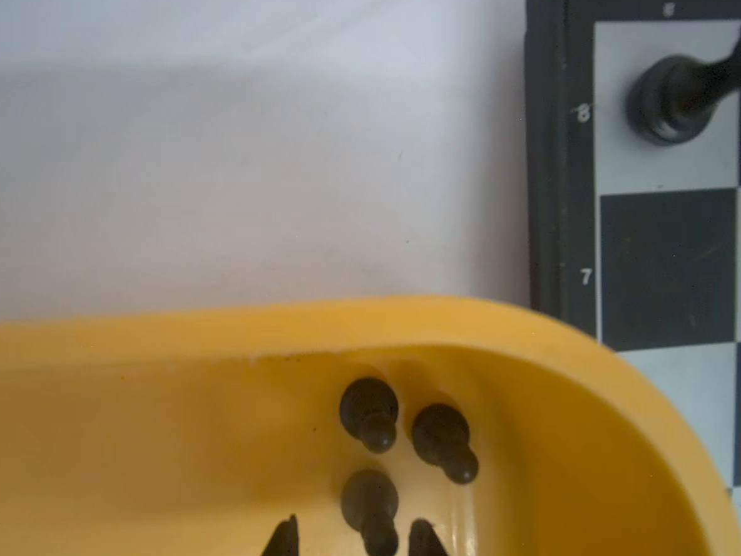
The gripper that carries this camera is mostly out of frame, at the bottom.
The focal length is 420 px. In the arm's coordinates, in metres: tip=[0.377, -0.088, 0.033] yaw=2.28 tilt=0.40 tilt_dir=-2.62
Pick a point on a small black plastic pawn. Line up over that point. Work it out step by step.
Small black plastic pawn: at (367, 402)
Going straight down, the gripper lands at: (347, 511)
Offset right in the picture ~ 0.006 m
Offset up in the picture ~ 0.027 m
Picture right, in the arm's axes = (cos(yaw), sin(yaw)) = (cos(2.28), sin(2.28)) = (-0.651, 0.759)
Picture up, in the arm's axes = (-sin(yaw), cos(yaw)) = (-0.759, -0.651)
Move = offset right * picture right + offset up * picture up = 0.006 * (-0.651, 0.759) + 0.027 * (-0.759, -0.651) = (-0.024, -0.013) m
Target = tip + move = (0.377, -0.088) + (-0.024, -0.013) = (0.353, -0.101) m
Distance to move = sqrt((-0.024)**2 + (-0.013)**2) = 0.027 m
Lined up already (within 0.02 m)? 0.027 >= 0.02, so no
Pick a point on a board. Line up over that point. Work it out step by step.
Board: at (721, 250)
Going straight down, the gripper lands at: (347, 511)
Offset right in the picture ~ 0.092 m
Offset up in the picture ~ 0.062 m
Picture right, in the arm's axes = (cos(yaw), sin(yaw)) = (cos(2.28), sin(2.28)) = (-0.651, 0.759)
Picture up, in the arm's axes = (-sin(yaw), cos(yaw)) = (-0.759, -0.651)
Move = offset right * picture right + offset up * picture up = 0.092 * (-0.651, 0.759) + 0.062 * (-0.759, -0.651) = (-0.107, 0.029) m
Target = tip + move = (0.377, -0.088) + (-0.107, 0.029) = (0.270, -0.059) m
Distance to move = sqrt((-0.107)**2 + 0.029**2) = 0.111 m
Lined up already (within 0.02 m)? 0.111 >= 0.02, so no
